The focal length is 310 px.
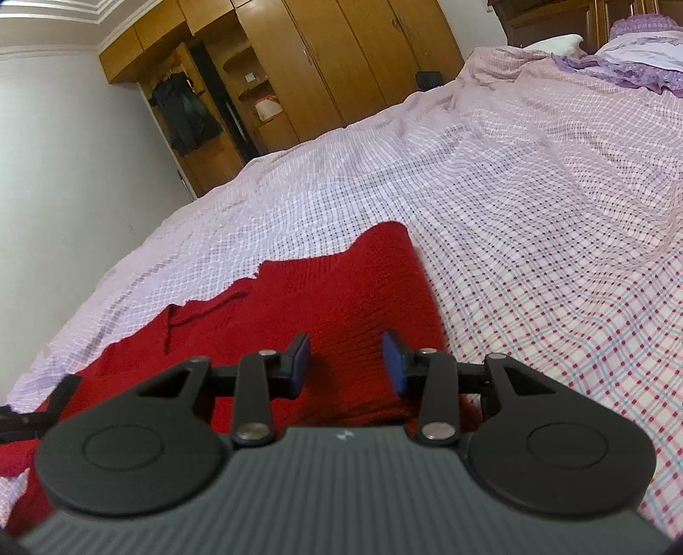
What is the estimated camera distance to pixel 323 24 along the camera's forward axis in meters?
2.06

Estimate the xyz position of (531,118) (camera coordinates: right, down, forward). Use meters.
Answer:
(0.283, -0.222, 0.385)

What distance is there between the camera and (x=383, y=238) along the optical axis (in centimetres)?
21.7

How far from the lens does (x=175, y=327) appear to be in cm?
30.6

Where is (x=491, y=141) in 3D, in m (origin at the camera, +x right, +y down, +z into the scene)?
(0.190, -0.160, 0.360)

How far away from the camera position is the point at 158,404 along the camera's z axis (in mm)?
58

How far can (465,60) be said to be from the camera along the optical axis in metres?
2.18

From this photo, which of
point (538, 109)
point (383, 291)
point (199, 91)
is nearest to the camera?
point (383, 291)

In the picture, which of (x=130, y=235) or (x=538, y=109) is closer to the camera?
(x=538, y=109)

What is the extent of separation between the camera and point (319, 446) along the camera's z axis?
5.2 centimetres

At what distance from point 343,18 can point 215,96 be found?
1.45 meters

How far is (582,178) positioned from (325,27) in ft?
8.78

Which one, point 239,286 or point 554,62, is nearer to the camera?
point 239,286

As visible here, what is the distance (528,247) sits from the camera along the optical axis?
0.570 feet

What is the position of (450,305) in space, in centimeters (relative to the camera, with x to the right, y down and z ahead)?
(5.8, 2.2, 16.9)

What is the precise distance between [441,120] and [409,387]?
1.849 feet

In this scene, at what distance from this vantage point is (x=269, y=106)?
2550 mm

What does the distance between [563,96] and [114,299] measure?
36.34 inches

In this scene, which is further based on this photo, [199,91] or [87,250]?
[199,91]

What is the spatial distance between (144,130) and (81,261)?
173.7 centimetres

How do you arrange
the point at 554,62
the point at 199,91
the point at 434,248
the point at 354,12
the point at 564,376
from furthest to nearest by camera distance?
the point at 199,91, the point at 354,12, the point at 554,62, the point at 434,248, the point at 564,376

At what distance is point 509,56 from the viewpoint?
2.387 ft

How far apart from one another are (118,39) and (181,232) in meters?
3.01
